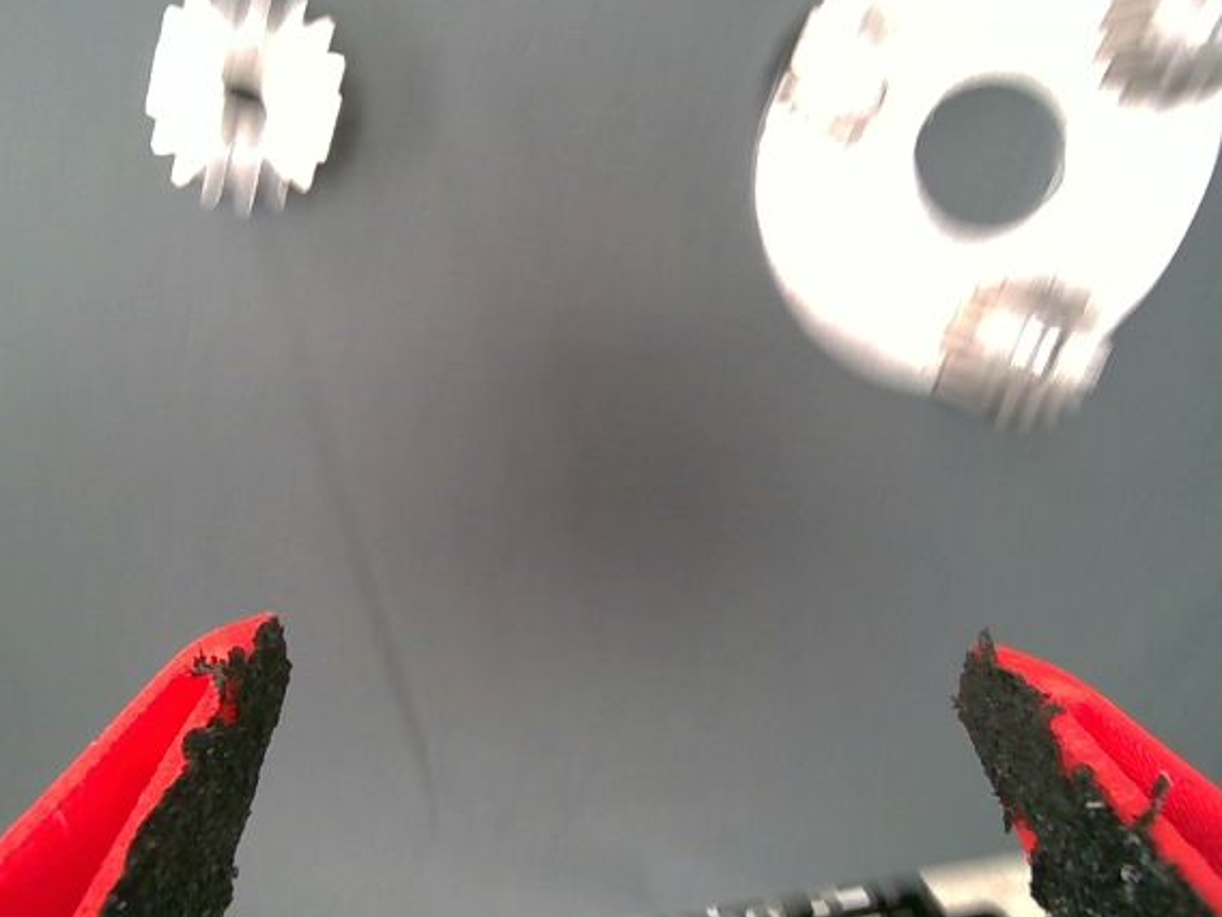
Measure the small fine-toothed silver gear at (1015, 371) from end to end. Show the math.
Real span ≈ 4.7 cm
Edge pixels: (993, 420), (1056, 283)
Span in the image = √((1056 - 993)² + (420 - 283)²) = 151 px
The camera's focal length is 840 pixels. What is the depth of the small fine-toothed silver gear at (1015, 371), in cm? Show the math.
Depth = focal length × real span / span in the image = 840 × 4.7 / 151 = 26.1 cm
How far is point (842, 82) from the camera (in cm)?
24.6
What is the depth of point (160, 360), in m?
0.272
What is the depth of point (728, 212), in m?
0.259
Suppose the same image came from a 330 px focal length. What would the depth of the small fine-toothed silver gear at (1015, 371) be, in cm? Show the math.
Depth = focal length × real span / span in the image = 330 × 4.7 / 151 = 10.3 cm
